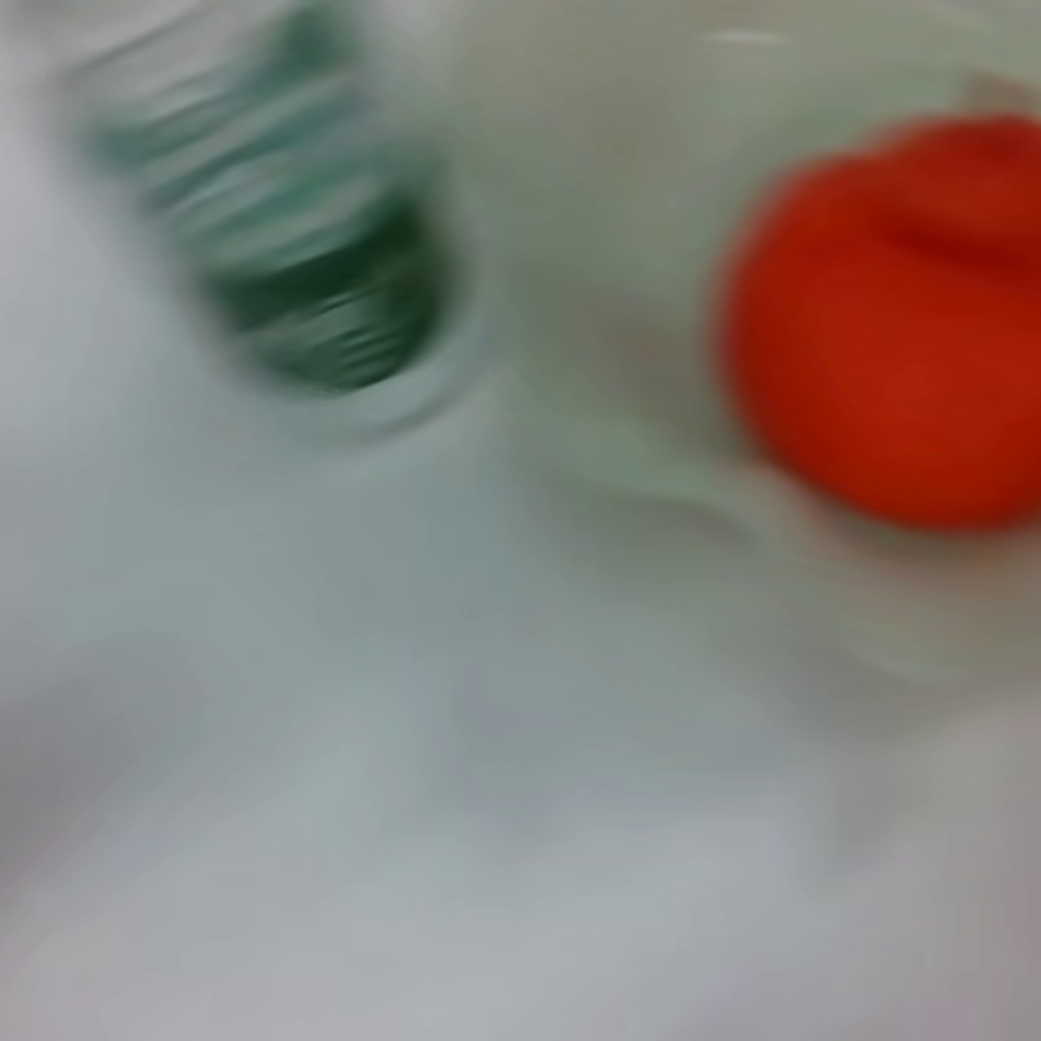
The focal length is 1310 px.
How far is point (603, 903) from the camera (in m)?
0.27
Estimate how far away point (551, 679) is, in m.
0.29
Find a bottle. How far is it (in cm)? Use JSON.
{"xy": [306, 241], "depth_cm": 24.2}
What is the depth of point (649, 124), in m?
0.33
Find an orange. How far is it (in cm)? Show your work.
Location: (935, 326)
Endpoints: (937, 120), (937, 530)
Size in pixels = 530 - 120 = 410 px
Actual size ≈ 7.8 cm
Depth = focal length * actual size / size in pixels = 1310 * 7.8 / 410 = 24.9 cm
